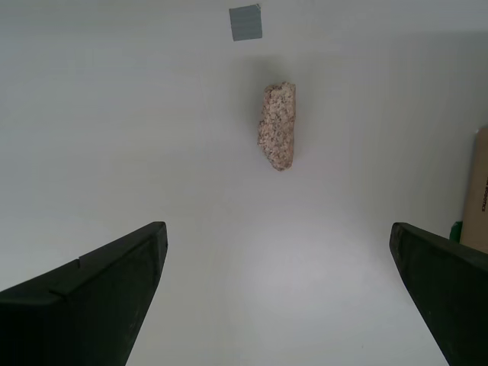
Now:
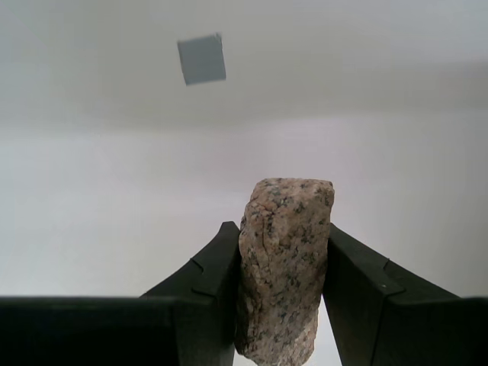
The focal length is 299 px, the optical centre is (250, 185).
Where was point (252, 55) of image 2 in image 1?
[282, 21]
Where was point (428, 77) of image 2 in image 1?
[407, 42]
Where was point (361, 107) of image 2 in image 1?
[357, 62]
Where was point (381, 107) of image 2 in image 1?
[371, 63]
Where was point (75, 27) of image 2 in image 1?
out of view
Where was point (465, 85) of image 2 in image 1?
[433, 50]
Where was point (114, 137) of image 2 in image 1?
[180, 78]
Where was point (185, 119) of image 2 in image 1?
[231, 66]
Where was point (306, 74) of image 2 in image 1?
[319, 36]
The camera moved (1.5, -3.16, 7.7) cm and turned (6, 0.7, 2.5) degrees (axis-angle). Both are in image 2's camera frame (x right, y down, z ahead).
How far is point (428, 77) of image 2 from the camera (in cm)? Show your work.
In image 1: (407, 42)
Lens distortion: small
Without the rotation = (407, 42) rotated by (-6, -0.7, -2.5) degrees = (390, 73)
Disparity in x = 390 − 428 = -38 px
Pixels from centre = 390 − 250 = 140 px
Depth = (focal length × move right − pixels from centre × move ahead) / disparity = (299 × 1.5 − 140 × 7.7) / (-38) = (448.5 − 1078) / (-38) = -629.5 / (-38) = 16.6 cm
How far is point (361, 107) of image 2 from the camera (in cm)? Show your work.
In image 1: (357, 62)
Lens distortion: small
Without the rotation = (357, 62) rotated by (-6, -0.7, -2.5) degrees = (344, 93)
Disparity in x = 344 − 361 = -17 px
Pixels from centre = 344 − 250 = 94 px
Depth = (focal length × move right − pixels from centre × move ahead) / disparity = (299 × 1.5 − 94 × 7.7) / (-17) = (448.5 − 723.8) / (-17) = -275.3 / (-17) = 16.2 cm
